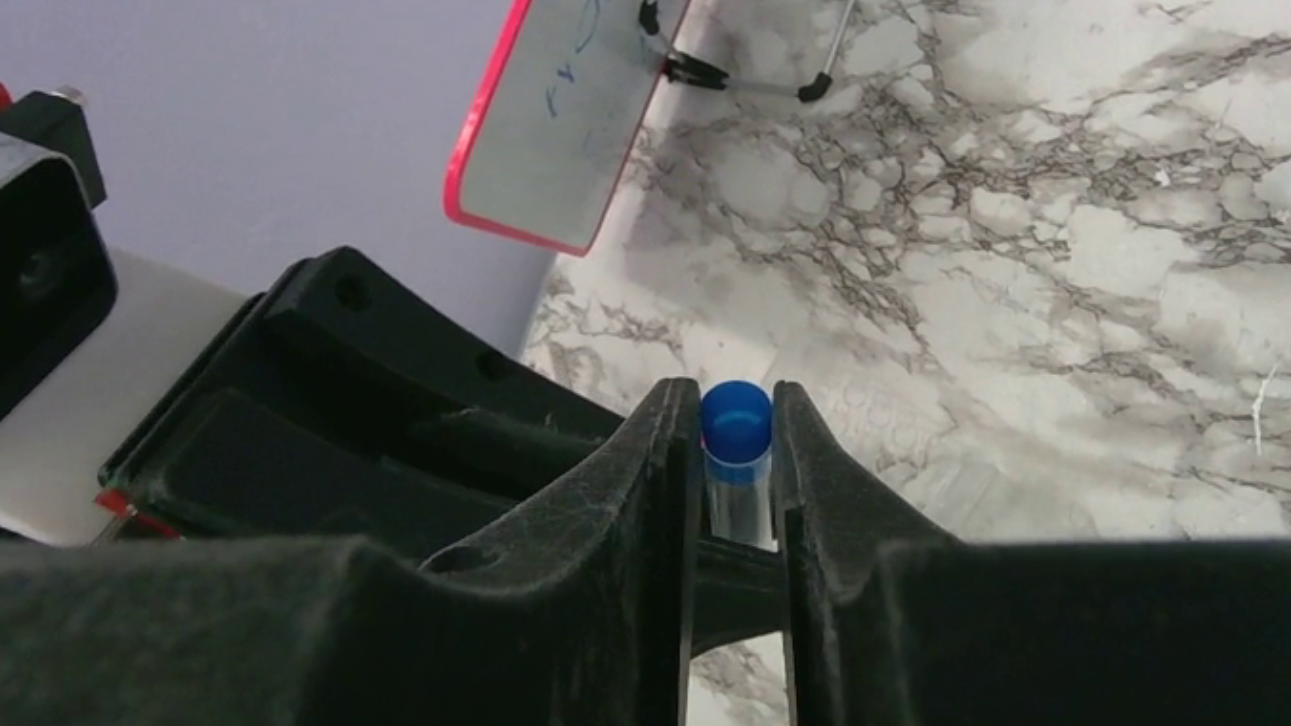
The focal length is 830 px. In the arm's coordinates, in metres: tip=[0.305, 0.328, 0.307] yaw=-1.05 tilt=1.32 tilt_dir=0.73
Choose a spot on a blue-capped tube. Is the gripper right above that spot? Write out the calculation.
Blue-capped tube: at (734, 413)
Going straight down, the gripper lands at: (1185, 522)
Error right in the image ≈ 0.008 m (as if seen from straight overhead; perspective puts the point's pixel left of the landing spot)
Error up in the image ≈ -0.006 m (as if seen from straight overhead; perspective puts the point's pixel above the landing spot)
Image right, in the arm's axes = (cos(yaw), sin(yaw)) = (cos(-1.05), sin(-1.05)) = (0.498, -0.867)
Image up, in the arm's axes = (-sin(yaw), cos(yaw)) = (0.867, 0.498)
Move = error right × image right + error up × image up = 0.008 × (0.498, -0.867) + (-0.006) × (0.867, 0.498) = (-0.001, -0.010) m
New position = tip + move = (0.305, 0.328) + (-0.001, -0.010) = (0.304, 0.318) m
Length of the move = √((-0.001)² + (-0.010)²) = 0.010 m
Lined up (within 0.02 m)? 0.010 < 0.02, so yes
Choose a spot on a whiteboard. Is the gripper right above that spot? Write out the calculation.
Whiteboard: at (571, 77)
Going straight down, the gripper lands at: (1185, 522)
Error right in the image ≈ -0.205 m
Error up in the image ≈ 0.221 m
Image right, in the arm's axes = (cos(yaw), sin(yaw)) = (cos(-1.05), sin(-1.05)) = (0.498, -0.867)
Image up, in the arm's axes = (-sin(yaw), cos(yaw)) = (0.867, 0.498)
Move = error right × image right + error up × image up = -0.205 × (0.498, -0.867) + 0.221 × (0.867, 0.498) = (0.090, 0.288) m
New position = tip + move = (0.305, 0.328) + (0.090, 0.288) = (0.395, 0.616) m
Length of the move = √(0.090² + 0.288²) = 0.302 m
Lined up (within 0.02 m)? 0.302 ≥ 0.02, so no
